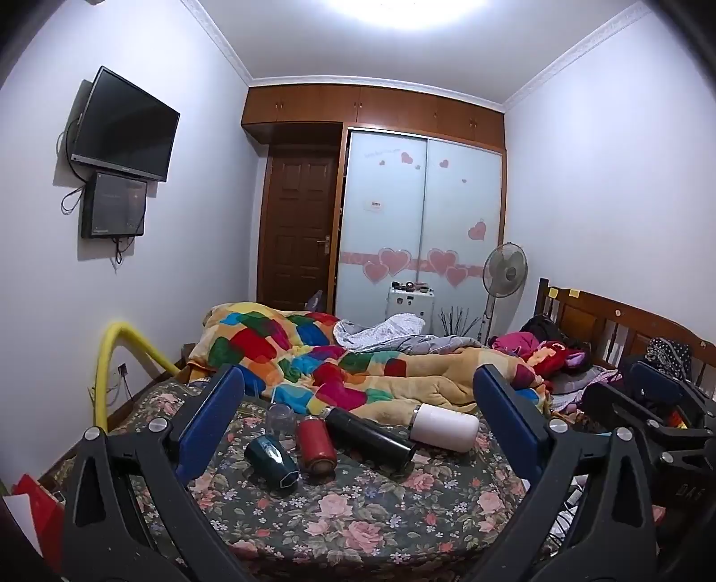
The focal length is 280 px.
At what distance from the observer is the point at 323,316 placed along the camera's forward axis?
4.655 feet

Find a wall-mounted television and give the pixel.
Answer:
(125, 126)

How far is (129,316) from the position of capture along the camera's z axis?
1.099 m

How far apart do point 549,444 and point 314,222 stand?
119.14 inches

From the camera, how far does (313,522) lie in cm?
31.0

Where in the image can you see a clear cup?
(281, 419)

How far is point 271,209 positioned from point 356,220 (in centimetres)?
115.9

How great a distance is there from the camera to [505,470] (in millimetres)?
409

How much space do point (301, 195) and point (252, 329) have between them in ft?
7.380

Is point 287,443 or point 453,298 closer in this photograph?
point 287,443

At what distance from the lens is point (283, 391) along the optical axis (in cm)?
79.3

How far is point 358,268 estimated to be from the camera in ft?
7.952

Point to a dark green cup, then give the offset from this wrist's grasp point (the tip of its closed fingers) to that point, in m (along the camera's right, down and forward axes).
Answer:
[271,458], offset (-0.146, 0.249, 0.250)

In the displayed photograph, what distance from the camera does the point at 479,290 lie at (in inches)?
94.99

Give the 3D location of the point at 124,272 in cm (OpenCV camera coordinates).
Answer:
(-122.9, -8.3, 105.2)

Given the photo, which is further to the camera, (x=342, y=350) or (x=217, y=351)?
(x=342, y=350)

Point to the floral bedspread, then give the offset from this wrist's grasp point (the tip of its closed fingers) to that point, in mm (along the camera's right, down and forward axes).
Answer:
(358, 506), offset (0, 327, 220)

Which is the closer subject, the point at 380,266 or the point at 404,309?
the point at 404,309

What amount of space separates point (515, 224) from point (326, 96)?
210.1cm

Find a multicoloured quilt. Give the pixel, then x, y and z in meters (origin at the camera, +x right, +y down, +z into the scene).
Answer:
(313,354), at (-0.186, 0.273, 1.106)

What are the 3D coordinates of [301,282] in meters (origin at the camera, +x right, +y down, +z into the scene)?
(-0.643, -0.068, 3.044)

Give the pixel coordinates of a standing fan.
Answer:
(506, 269)

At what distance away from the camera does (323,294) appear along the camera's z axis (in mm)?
2886
